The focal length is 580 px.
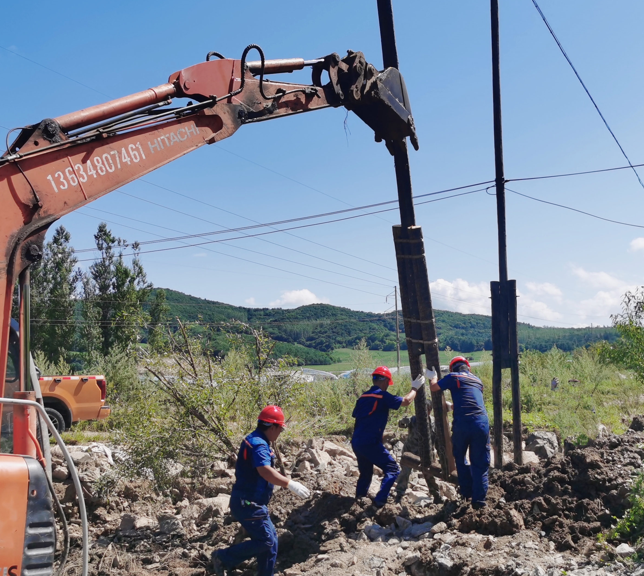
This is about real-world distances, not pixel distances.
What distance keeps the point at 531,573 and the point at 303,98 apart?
5079 millimetres

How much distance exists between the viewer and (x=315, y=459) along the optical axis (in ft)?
31.1

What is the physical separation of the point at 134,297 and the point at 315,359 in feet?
86.5

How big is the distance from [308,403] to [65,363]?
66.5ft

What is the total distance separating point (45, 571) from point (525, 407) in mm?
14979

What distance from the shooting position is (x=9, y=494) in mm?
3039

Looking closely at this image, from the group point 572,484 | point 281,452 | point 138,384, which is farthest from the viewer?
point 138,384

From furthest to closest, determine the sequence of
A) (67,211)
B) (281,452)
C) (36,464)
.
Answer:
1. (281,452)
2. (67,211)
3. (36,464)

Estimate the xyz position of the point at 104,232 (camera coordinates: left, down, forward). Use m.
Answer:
(13.58, -3.47, 36.49)

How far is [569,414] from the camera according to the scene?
12.6 metres

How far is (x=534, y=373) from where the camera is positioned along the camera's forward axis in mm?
20154

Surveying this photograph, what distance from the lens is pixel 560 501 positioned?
20.5 ft

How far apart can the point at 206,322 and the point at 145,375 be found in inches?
56.0

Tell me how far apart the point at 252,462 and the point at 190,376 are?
3.84m

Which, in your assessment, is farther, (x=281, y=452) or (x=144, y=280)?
(x=144, y=280)

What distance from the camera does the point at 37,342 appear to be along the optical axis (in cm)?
3223

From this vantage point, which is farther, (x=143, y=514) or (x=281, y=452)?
(x=281, y=452)

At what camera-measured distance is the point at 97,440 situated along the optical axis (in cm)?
1479

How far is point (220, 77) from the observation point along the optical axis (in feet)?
17.8

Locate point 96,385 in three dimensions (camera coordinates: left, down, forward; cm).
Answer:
(579, 251, 1497)

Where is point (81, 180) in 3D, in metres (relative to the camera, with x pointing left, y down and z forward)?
(1.73, -0.77, 4.21)

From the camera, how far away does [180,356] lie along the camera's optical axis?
9.31 metres

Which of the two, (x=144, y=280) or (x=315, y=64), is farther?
(x=144, y=280)
